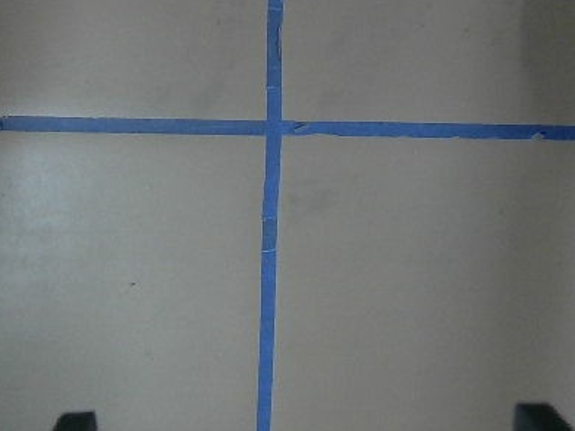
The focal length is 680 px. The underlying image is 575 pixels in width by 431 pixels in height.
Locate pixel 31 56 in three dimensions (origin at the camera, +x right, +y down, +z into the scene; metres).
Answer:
(-0.163, -0.101, 0.421)

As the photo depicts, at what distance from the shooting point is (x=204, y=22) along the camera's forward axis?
424 mm

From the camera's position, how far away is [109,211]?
449 mm

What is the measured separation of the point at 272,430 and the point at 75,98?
0.268 metres

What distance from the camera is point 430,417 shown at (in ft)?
1.648

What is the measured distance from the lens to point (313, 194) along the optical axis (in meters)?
0.456

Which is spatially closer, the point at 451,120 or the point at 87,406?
the point at 451,120

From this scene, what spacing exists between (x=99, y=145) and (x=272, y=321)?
168 millimetres

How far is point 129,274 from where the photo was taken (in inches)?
18.13

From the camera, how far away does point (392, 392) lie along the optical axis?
49.5cm

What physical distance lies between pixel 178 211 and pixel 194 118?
64mm

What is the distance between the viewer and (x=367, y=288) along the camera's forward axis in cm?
47.5

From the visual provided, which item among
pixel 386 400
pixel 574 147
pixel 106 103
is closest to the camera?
pixel 106 103

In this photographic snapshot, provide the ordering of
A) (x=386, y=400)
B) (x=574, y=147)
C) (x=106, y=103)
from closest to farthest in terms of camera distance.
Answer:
1. (x=106, y=103)
2. (x=574, y=147)
3. (x=386, y=400)

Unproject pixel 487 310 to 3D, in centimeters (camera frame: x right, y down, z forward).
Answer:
(13.8, 6.5, 48.5)

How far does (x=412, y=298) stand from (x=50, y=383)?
0.849ft

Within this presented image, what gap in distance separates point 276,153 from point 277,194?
28mm

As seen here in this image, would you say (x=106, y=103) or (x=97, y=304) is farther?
(x=97, y=304)

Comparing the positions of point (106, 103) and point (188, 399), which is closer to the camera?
point (106, 103)

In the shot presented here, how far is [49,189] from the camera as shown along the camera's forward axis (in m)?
0.443

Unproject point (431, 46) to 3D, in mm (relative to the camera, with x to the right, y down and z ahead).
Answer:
(93, -109, 438)

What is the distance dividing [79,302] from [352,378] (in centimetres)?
19.7

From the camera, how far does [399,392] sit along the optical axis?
496mm
